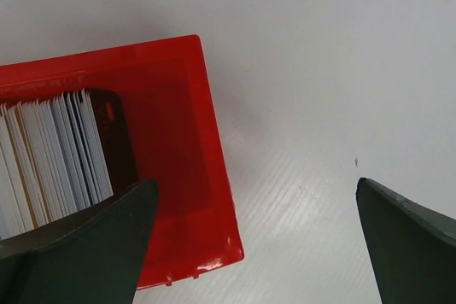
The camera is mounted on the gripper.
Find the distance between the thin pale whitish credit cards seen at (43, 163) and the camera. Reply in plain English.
Relative to the camera, the thin pale whitish credit cards seen at (43, 163) sits at a depth of 175 mm.
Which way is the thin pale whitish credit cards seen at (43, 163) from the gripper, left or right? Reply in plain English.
With the gripper as reference, the thin pale whitish credit cards seen at (43, 163) sits to the left.
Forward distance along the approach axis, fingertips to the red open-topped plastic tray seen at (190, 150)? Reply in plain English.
The along-axis distance from the fingertips to the red open-topped plastic tray seen at (190, 150) works out to 74 mm.
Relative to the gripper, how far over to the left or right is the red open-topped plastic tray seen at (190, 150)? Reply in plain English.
To line the gripper up with the red open-topped plastic tray seen at (190, 150), it needs to move 48 mm to the left.
